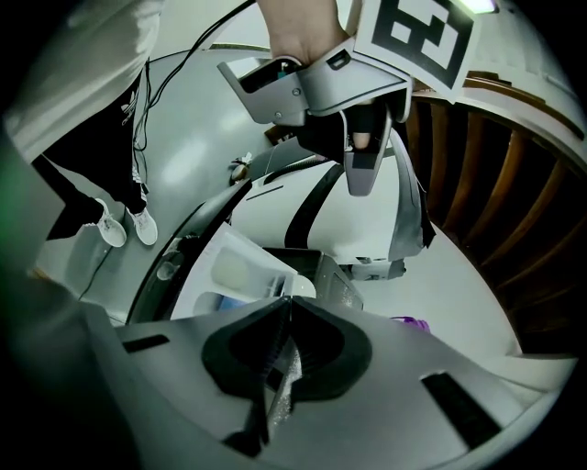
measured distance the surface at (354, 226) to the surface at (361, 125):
35.6 centimetres
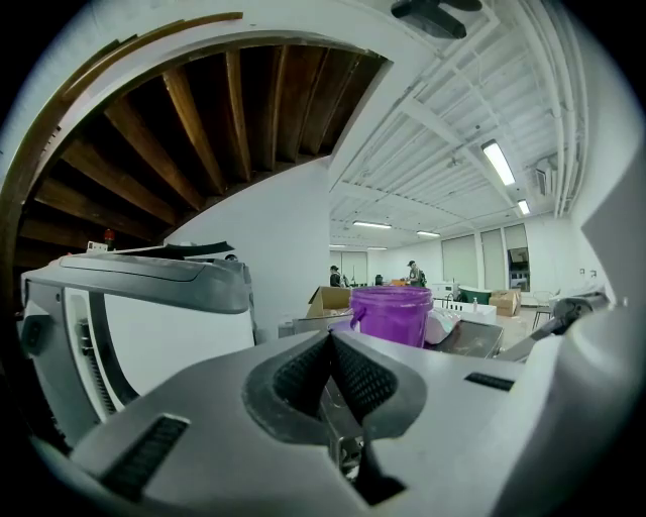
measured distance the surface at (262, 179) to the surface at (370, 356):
170.4 centimetres
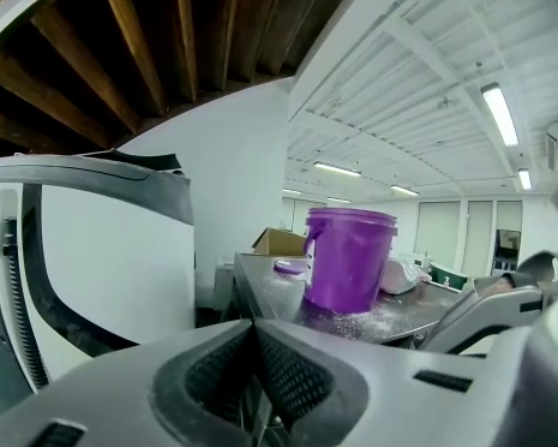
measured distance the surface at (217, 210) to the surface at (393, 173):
439.7 centimetres
